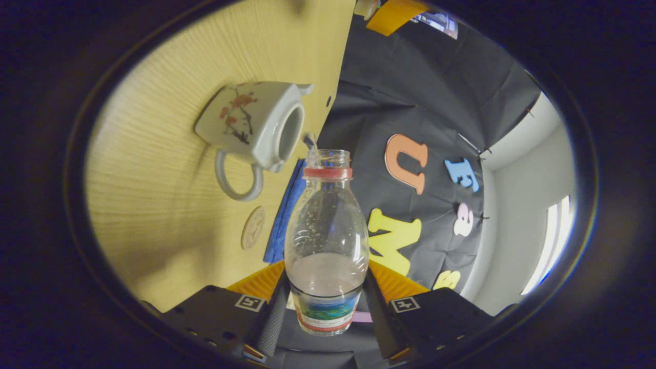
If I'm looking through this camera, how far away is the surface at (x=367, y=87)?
87.5 centimetres
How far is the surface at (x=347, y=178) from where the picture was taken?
10.1 centimetres
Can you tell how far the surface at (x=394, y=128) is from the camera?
88.3 centimetres
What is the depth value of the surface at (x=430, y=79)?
68.2 centimetres
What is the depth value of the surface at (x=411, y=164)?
86.3 centimetres
